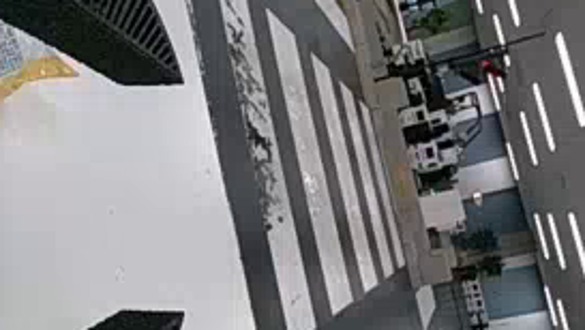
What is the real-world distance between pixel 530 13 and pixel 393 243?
4.450 meters

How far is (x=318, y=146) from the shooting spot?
380.4 cm

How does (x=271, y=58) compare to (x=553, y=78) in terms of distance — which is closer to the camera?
(x=271, y=58)

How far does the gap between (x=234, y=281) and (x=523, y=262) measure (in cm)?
1505.4

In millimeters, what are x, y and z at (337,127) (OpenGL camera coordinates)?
(446, 360, -4529)

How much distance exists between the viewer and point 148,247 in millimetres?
475

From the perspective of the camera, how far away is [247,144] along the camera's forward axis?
2579mm

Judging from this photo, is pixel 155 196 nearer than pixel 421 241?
Yes

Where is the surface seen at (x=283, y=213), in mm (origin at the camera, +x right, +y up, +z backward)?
(-44, -289, -2782)

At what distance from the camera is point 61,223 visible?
391 mm

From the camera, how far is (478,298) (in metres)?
13.856

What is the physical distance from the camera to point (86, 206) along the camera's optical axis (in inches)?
16.53

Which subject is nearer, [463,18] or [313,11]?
[313,11]

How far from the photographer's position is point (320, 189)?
3.543 meters

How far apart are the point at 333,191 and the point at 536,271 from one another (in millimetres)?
12216

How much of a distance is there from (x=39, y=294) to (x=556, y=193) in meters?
9.659

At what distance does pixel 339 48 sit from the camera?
18.884 ft

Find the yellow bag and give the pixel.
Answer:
(18, 73)
